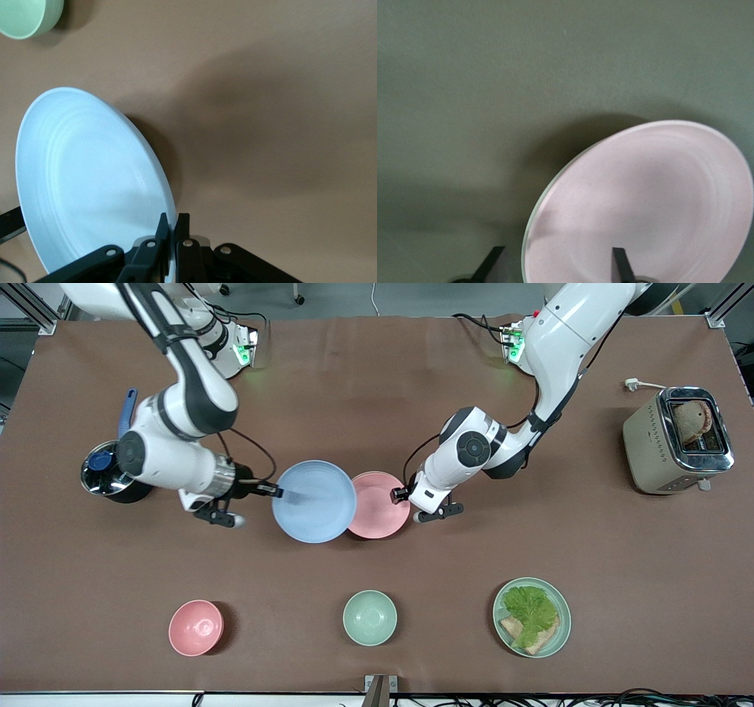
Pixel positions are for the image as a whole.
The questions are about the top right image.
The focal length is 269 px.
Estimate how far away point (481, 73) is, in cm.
17.0
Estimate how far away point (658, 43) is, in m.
0.197
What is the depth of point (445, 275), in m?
0.202
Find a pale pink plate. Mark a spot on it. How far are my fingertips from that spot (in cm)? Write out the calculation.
Where the fingertips would meet: at (557, 270), depth ≈ 16.4 cm
Pale pink plate: at (649, 214), depth ≈ 22.2 cm
Ahead = object depth − fingertip depth = 22.2 − 16.4 = 5.8 cm
Right of the fingertips ≈ 7.2 cm
Down from the fingertips ≈ -2.5 cm
Total distance = √(ahead² + right² + down²) = √(5.8² + 7.2² + (-2.5)²) = 9.6 cm
